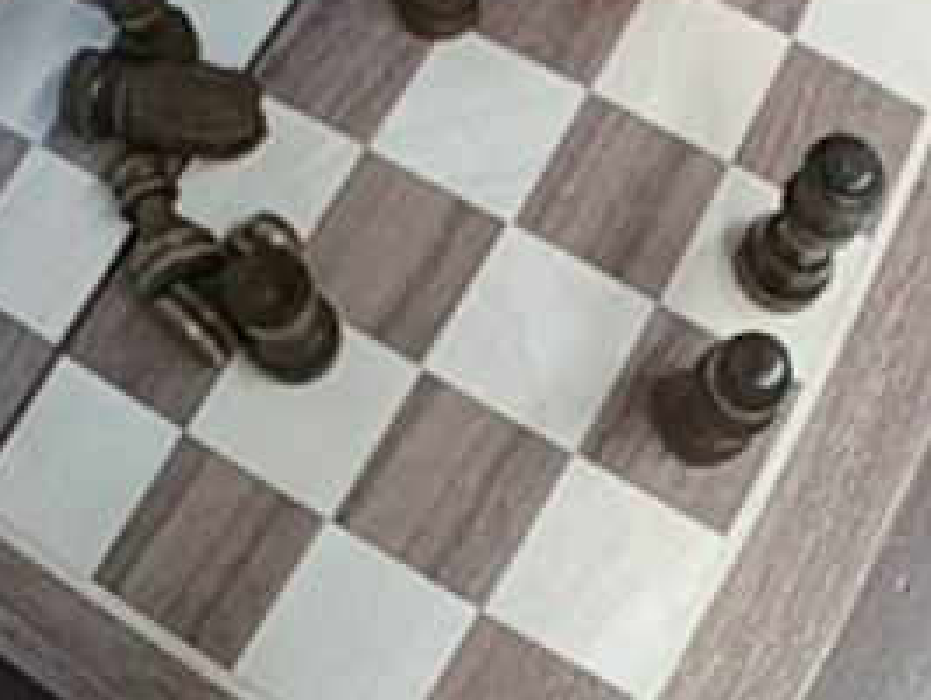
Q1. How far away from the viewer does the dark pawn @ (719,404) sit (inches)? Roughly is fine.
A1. approx. 6 in

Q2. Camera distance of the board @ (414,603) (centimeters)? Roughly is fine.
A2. approx. 19 cm

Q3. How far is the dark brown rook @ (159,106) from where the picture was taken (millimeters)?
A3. approx. 207 mm

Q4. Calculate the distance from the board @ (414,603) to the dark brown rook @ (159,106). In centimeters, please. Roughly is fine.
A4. approx. 10 cm

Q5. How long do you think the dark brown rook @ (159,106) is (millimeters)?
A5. approx. 36 mm

